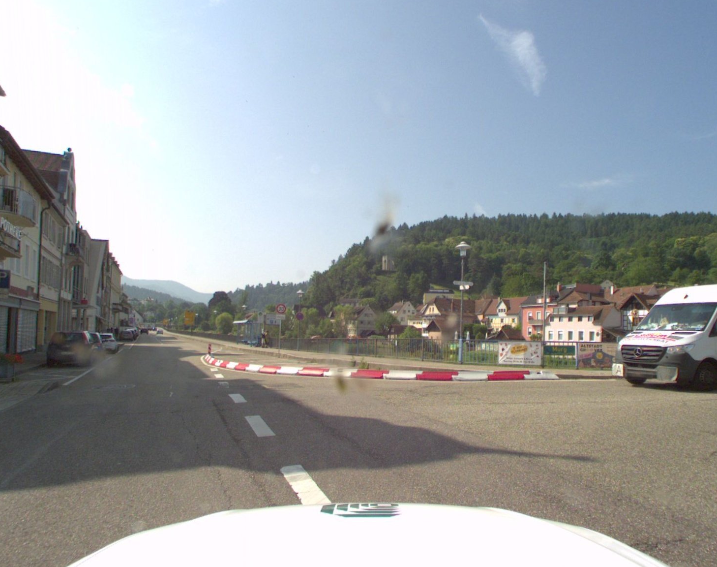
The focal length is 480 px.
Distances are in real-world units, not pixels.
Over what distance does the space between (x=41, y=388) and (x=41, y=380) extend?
11.0 ft

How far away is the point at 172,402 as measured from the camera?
9005 millimetres

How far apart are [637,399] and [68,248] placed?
40.8 metres

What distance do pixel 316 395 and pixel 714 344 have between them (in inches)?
360

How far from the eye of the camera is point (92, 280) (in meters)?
54.1

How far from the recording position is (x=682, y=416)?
296 inches

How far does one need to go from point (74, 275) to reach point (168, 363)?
30.2 meters

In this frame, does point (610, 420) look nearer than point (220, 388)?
Yes

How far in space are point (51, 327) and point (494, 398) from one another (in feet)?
117

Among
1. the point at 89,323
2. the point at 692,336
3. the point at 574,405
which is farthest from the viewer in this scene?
the point at 89,323

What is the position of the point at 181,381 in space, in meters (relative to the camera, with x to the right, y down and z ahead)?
(-4.99, 2.74, 13.16)

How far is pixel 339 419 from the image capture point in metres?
7.39

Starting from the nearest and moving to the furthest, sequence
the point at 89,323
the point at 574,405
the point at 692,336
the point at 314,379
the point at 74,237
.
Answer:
1. the point at 574,405
2. the point at 692,336
3. the point at 314,379
4. the point at 74,237
5. the point at 89,323

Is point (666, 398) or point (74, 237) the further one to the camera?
point (74, 237)

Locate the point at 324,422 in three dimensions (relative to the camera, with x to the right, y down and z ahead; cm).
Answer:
(-52, 210, 712)

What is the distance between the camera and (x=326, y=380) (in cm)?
1337

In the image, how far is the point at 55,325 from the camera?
115 feet

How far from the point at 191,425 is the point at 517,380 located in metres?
8.77

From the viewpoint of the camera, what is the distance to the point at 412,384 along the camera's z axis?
12282mm

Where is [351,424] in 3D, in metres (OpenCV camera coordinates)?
(-0.11, 2.13, 7.17)

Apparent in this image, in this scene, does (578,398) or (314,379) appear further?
(314,379)

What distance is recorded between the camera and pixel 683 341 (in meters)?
10.9

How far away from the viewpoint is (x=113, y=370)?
1789cm
